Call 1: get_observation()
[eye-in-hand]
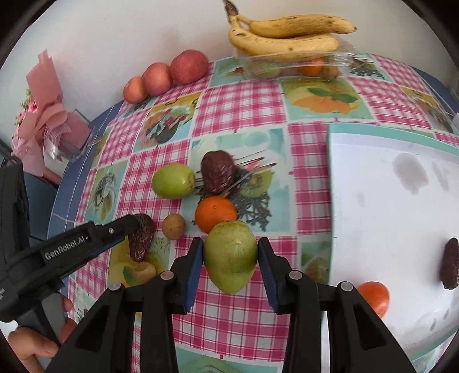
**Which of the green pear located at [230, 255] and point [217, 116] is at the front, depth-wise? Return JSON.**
{"value": "green pear located at [230, 255]"}

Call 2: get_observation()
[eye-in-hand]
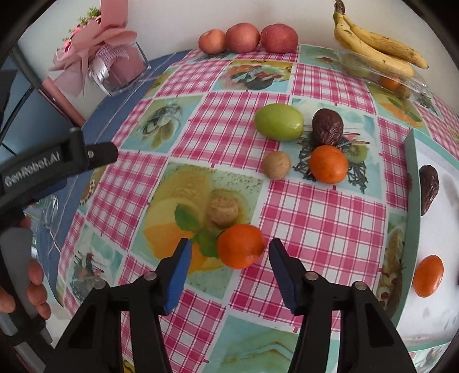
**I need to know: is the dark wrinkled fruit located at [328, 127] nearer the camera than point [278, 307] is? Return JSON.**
{"value": false}

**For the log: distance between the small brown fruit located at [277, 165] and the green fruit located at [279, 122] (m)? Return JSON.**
{"value_m": 0.044}

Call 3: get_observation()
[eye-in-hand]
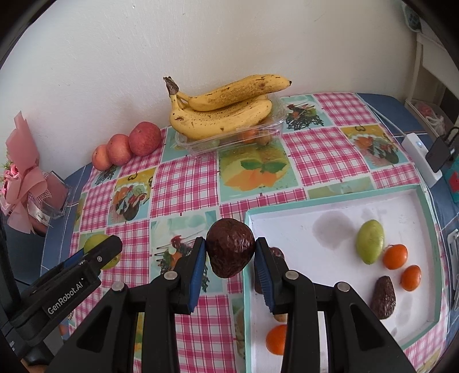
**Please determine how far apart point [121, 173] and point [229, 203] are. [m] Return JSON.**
{"value_m": 0.286}

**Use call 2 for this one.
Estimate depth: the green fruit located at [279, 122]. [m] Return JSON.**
{"value_m": 0.148}

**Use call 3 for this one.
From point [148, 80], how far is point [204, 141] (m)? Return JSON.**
{"value_m": 0.231}

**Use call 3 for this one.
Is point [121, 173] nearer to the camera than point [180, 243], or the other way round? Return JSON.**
{"value": "point [180, 243]"}

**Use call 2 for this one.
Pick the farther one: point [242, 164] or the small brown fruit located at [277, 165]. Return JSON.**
{"value": "point [242, 164]"}

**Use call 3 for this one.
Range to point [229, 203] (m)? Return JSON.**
{"value_m": 0.249}

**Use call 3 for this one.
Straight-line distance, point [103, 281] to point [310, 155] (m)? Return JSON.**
{"value_m": 0.425}

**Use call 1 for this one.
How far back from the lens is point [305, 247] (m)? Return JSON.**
{"value_m": 0.137}

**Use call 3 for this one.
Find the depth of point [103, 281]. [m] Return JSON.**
{"value_m": 0.240}

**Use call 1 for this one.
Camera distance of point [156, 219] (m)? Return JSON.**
{"value_m": 0.198}

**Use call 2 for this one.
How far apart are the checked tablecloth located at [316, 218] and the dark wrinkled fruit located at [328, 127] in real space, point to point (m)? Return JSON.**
{"value_m": 0.087}

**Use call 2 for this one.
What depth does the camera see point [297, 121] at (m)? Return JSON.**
{"value_m": 0.144}

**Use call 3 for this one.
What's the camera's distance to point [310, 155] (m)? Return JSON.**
{"value_m": 0.254}

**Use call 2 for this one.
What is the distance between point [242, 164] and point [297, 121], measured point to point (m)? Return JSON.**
{"value_m": 0.070}

